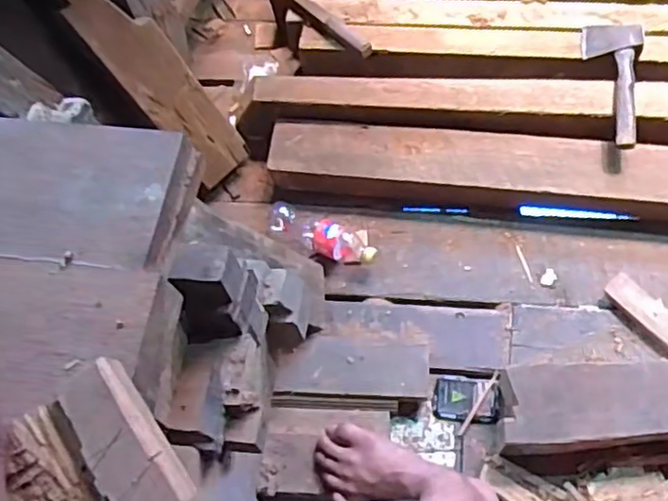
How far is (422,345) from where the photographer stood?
1018 mm

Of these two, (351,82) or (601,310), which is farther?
(351,82)

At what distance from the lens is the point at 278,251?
1.000m

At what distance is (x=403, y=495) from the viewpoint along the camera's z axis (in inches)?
28.78

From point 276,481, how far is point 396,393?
0.264m

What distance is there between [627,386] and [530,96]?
526mm

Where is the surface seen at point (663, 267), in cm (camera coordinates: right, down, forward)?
(57.5, 3.0, 108.6)

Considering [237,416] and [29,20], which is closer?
[237,416]

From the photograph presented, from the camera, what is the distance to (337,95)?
3.897ft

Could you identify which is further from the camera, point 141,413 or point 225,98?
point 225,98

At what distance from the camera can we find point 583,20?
1.180 metres

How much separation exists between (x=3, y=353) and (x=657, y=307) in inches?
38.25

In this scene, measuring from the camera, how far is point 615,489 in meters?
0.938

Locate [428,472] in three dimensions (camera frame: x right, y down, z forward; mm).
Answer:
(110, 254, 737)

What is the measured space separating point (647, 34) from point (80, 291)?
1143mm

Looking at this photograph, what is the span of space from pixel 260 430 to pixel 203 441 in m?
0.053

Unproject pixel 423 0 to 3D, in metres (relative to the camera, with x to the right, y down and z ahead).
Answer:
(0.173, -0.476, 1.230)

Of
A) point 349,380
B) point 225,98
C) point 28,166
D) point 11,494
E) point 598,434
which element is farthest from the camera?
point 225,98

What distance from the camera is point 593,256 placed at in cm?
110.3

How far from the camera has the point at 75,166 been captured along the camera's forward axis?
0.449 metres

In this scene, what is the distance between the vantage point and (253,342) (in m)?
0.568

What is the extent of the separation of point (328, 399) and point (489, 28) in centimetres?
73.5

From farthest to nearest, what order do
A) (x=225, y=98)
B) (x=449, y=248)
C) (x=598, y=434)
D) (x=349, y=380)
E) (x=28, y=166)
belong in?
(x=225, y=98) → (x=449, y=248) → (x=349, y=380) → (x=598, y=434) → (x=28, y=166)
